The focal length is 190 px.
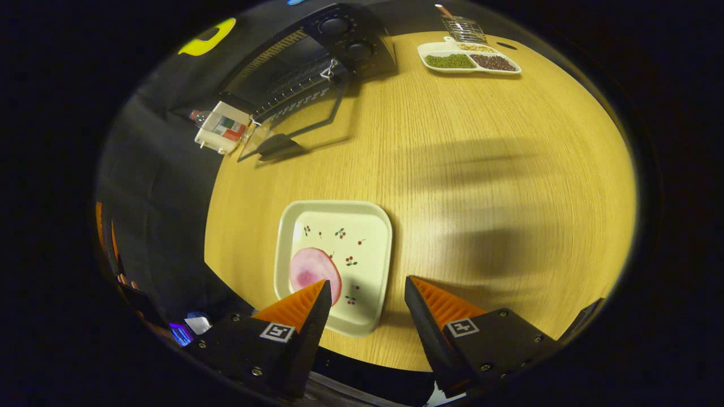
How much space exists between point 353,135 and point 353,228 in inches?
5.21

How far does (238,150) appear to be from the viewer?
0.442 meters

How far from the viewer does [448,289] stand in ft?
0.408

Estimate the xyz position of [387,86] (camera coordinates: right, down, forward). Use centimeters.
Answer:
(3.5, -20.1, 20.9)

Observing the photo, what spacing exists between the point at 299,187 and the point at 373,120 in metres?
0.140

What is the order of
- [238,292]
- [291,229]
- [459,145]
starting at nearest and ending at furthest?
[459,145] < [291,229] < [238,292]

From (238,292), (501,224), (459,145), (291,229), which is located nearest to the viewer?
(501,224)

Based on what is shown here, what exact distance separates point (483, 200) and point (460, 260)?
60 millimetres

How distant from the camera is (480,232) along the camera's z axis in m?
0.124

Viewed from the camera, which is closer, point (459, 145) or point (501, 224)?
point (501, 224)

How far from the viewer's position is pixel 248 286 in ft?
0.851

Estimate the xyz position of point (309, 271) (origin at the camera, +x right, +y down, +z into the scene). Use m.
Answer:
(-0.060, 0.080, 0.184)

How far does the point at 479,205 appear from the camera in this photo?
129 millimetres

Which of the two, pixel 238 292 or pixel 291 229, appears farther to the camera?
pixel 238 292

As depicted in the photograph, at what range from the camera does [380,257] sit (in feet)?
0.513

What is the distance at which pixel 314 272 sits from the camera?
0.181m

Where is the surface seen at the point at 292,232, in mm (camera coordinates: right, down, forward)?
(-87, 35, 211)

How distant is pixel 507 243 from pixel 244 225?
0.395 meters

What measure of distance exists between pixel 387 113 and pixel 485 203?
164 mm

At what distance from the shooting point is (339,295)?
163mm

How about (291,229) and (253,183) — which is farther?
(253,183)

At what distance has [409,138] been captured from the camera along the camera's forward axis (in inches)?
6.88
